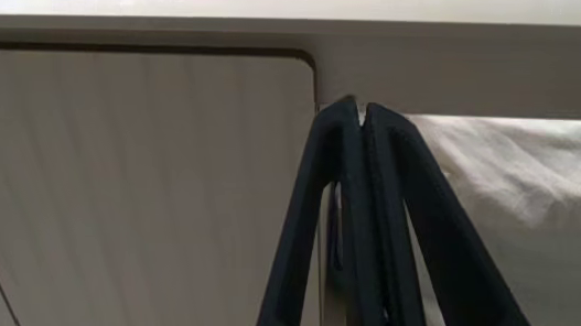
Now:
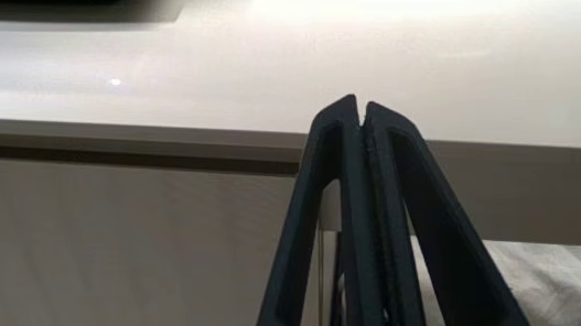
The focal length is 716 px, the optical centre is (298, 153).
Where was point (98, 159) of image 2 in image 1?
[135, 49]
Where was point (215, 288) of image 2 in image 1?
[230, 166]
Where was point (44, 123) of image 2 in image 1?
[92, 18]
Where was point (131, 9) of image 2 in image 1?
out of view
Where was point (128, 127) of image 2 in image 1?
[160, 18]
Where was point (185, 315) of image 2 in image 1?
[205, 195]
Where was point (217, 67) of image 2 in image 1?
out of view
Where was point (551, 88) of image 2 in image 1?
out of view
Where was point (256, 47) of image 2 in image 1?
out of view
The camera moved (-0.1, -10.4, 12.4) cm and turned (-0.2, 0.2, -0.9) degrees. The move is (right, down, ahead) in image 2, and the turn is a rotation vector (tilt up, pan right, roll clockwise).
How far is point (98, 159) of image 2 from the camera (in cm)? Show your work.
Same point in image 1: (135, 49)
Lens distortion: small
With the camera's turn undone = (135, 49) rotated by (0.2, -0.2, 0.9) degrees = (134, 44)
Parallax in y = 44 - 159 = -115 px
Pixels from centre = 44 - 153 = -109 px
Depth = (focal length · move down - pixels from centre · move ahead) / parallax = (716 · (-10.4) - (-109) · 12.4) / (-115) = (-7446.4 - (-1351.6)) / (-115) = -6094.8 / (-115) = 53.0 cm
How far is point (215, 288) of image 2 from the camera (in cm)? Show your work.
Same point in image 1: (230, 166)
Lens distortion: small
With the camera's turn undone = (230, 166) rotated by (0.2, -0.2, 0.9) degrees = (227, 162)
Parallax in y = 162 - 288 = -126 px
Pixels from centre = 162 - 153 = 9 px
Depth = (focal length · move down - pixels from centre · move ahead) / parallax = (716 · (-10.4) - 9 · 12.4) / (-126) = (-7446.4 - 111.6) / (-126) = -7558 / (-126) = 60.0 cm
